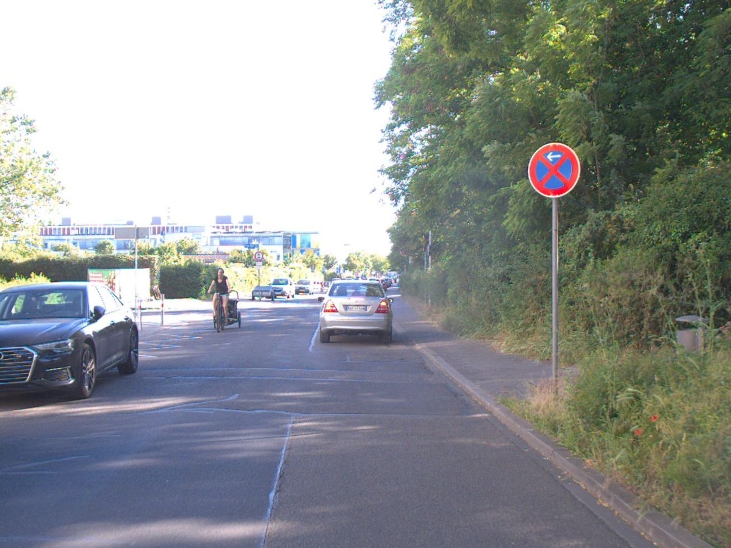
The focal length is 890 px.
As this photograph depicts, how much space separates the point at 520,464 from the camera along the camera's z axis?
741 cm

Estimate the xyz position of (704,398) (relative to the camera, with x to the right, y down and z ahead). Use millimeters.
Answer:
(2282, 796, 6046)

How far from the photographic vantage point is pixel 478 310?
23165 mm

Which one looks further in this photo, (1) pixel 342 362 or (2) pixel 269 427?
(1) pixel 342 362

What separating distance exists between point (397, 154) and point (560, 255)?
13.1 meters

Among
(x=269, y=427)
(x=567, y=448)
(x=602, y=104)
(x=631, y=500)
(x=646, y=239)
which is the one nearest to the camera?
(x=631, y=500)

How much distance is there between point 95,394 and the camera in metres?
11.6

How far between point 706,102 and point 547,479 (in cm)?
1608

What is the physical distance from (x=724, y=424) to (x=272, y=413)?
5342 mm

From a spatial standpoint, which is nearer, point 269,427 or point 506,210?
point 269,427

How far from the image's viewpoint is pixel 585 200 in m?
17.1

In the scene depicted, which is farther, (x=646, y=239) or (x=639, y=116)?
(x=639, y=116)

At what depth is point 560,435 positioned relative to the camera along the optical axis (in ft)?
27.9

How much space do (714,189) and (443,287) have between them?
681 inches

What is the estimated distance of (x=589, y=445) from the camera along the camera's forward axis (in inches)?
303

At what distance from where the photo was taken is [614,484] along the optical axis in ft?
20.9

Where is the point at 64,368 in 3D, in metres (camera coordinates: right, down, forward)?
(-3.67, 1.10, 10.77)

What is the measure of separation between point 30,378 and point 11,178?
43224 millimetres

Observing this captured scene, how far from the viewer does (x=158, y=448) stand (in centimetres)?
780

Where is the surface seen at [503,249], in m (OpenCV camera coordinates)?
(3.45, -0.59, 22.34)

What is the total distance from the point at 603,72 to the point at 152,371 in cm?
1276

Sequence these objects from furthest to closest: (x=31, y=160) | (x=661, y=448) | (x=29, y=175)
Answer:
(x=31, y=160) → (x=29, y=175) → (x=661, y=448)

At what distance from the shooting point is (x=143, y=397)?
11.4 metres
